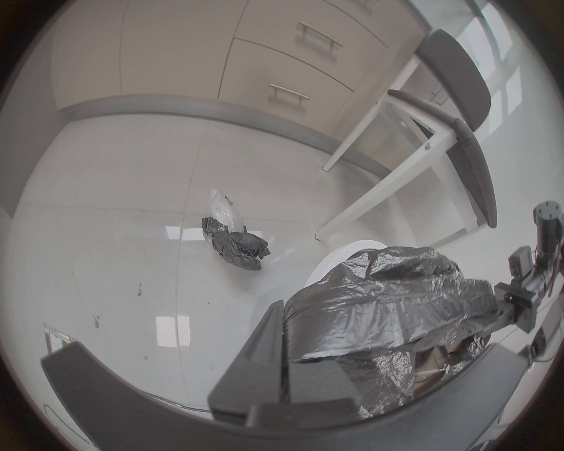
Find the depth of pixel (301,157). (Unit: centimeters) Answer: ~64 centimeters
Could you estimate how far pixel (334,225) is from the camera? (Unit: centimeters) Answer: ~39 centimeters
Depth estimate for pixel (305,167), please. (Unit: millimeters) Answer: ~610 millimeters
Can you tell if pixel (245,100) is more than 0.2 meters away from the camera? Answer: Yes
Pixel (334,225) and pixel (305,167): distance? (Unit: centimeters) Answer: ~33 centimeters
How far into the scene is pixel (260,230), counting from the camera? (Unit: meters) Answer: ~0.40 meters
